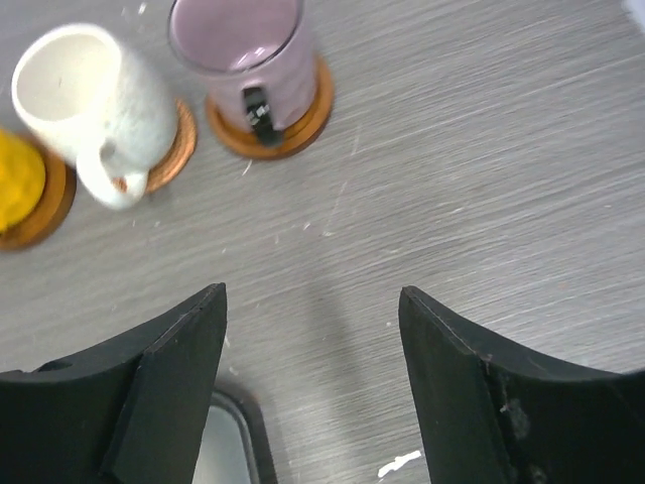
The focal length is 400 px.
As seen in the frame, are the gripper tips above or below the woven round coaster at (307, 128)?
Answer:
below
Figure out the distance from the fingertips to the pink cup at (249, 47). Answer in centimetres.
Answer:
~24.2 cm
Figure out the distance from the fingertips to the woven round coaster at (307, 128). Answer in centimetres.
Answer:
~20.0 cm
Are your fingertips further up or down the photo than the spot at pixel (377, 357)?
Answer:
up
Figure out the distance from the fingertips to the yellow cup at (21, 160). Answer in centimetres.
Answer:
~30.0 cm
